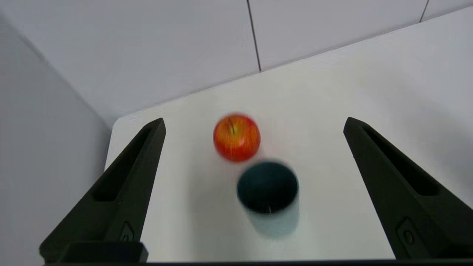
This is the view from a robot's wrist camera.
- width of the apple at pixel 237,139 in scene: 7.3cm
